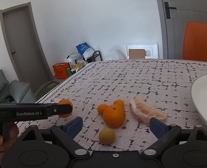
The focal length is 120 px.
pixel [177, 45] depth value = 1.295 m
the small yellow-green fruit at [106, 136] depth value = 0.168 m
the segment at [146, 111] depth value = 0.191 m
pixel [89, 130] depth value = 0.210 m
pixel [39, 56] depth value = 2.432 m
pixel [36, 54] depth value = 2.381 m
